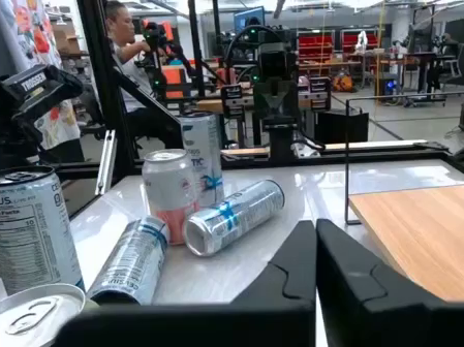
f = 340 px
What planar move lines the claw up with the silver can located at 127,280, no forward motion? 15.5 cm to the left, 13.6 cm down
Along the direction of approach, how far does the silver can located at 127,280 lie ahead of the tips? about 16.6 cm
